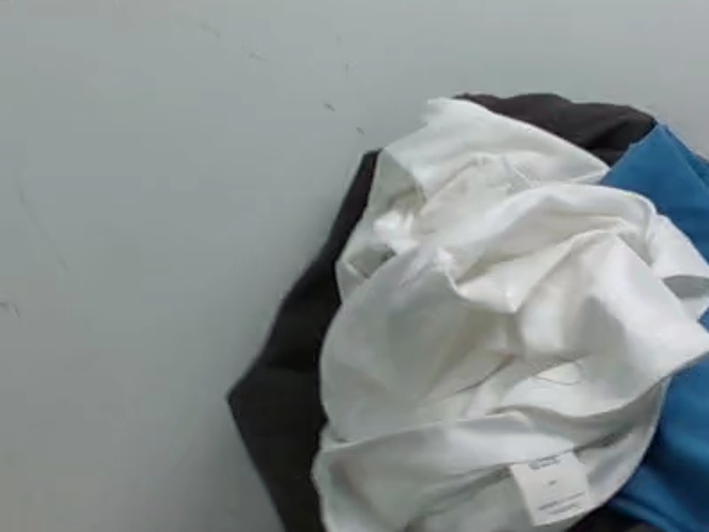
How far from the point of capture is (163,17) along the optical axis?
29.74 inches

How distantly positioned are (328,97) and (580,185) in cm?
15.8

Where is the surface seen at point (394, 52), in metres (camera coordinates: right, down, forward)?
(0.019, -0.100, 0.757)

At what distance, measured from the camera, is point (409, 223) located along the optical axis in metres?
0.703

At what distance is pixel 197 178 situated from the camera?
797 mm

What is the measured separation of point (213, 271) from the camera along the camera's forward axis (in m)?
0.822

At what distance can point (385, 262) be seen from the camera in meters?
0.709

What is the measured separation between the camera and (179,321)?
837 mm

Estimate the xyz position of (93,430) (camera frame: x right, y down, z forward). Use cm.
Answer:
(-13.7, 8.7, 86.9)

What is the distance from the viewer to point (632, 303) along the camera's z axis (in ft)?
2.118

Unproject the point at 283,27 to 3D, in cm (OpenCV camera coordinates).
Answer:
(-3.3, -11.1, 75.5)

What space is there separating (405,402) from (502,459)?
0.179ft

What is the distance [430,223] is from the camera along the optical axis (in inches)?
26.85

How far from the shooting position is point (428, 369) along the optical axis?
2.204 feet
